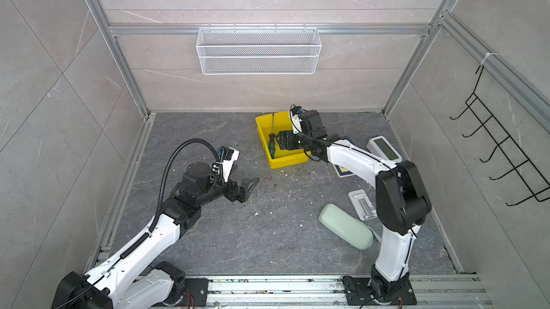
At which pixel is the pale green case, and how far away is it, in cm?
(360, 235), 83.1 cm
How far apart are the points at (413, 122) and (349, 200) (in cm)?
47.8
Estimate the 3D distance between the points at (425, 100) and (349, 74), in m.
0.32
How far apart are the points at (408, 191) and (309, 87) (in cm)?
72.6
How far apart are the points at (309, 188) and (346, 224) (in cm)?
18.1
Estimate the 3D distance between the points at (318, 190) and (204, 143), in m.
0.55
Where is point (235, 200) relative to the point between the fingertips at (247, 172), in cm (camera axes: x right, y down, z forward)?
-3.1, 6.4, -7.9
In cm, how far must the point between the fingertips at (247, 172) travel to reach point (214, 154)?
17.2
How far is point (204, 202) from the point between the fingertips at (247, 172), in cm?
17.8
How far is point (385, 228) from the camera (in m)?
0.57
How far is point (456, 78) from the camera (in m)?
0.87
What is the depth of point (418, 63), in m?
1.04
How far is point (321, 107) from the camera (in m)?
1.27
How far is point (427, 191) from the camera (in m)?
1.01
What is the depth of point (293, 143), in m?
0.86
